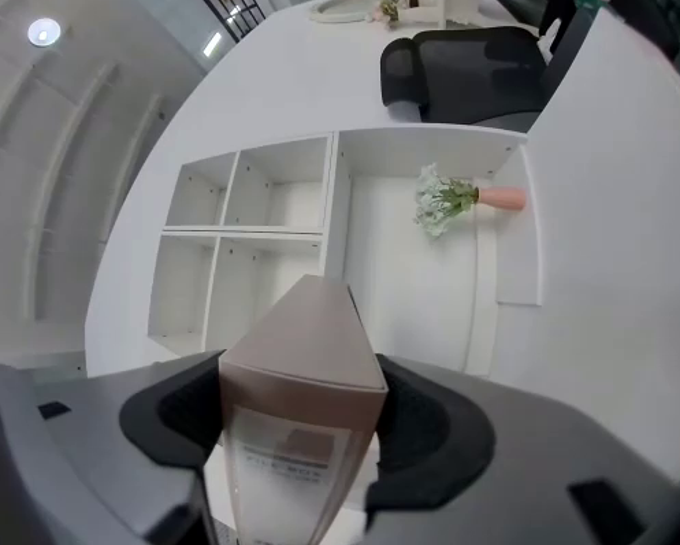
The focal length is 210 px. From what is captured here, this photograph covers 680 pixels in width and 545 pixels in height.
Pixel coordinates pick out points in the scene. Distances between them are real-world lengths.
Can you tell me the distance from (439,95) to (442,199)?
0.482 meters

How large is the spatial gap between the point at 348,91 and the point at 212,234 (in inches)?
34.33

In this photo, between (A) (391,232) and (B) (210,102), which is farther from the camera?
(B) (210,102)

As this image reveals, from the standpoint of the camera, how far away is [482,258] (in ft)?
2.027

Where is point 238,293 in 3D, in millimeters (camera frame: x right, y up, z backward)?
(-337, -75, -641)

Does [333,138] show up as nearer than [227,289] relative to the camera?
Yes

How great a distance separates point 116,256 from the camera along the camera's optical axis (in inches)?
40.02

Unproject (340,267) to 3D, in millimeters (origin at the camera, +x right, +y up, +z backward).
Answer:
(0, 15, -640)

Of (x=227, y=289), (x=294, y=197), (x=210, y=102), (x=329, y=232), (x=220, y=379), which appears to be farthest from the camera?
(x=210, y=102)

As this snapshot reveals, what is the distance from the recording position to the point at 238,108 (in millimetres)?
894

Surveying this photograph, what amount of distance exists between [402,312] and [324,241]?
0.365 metres

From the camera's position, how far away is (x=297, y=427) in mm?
68

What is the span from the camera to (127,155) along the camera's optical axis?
2548mm

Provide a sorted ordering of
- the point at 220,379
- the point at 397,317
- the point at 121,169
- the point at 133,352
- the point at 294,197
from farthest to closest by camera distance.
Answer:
1. the point at 121,169
2. the point at 133,352
3. the point at 294,197
4. the point at 397,317
5. the point at 220,379

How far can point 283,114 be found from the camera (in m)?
0.816

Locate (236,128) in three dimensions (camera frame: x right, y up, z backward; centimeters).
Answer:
(-53.7, 78.2, -87.1)

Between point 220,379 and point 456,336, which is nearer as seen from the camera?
point 220,379

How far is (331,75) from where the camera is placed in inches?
31.16

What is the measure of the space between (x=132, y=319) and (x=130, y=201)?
0.935 metres

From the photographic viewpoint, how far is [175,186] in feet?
1.949

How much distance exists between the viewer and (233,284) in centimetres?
60.6

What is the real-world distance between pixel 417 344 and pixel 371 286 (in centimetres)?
23.7

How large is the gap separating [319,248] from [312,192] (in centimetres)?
29.7
